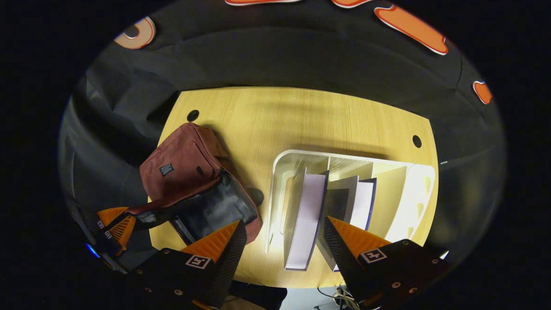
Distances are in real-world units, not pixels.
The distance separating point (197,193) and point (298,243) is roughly 9.1 inches.
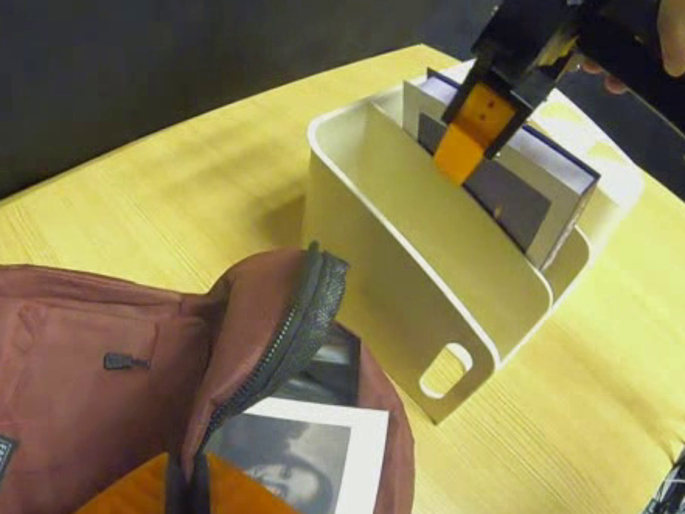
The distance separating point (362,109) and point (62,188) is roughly 14.7 inches.
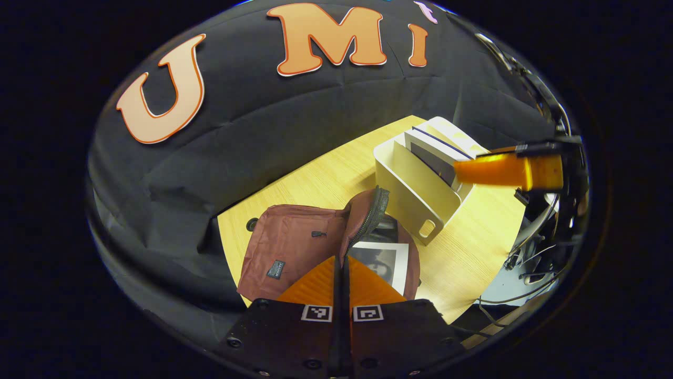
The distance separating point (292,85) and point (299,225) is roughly 16.0 inches.
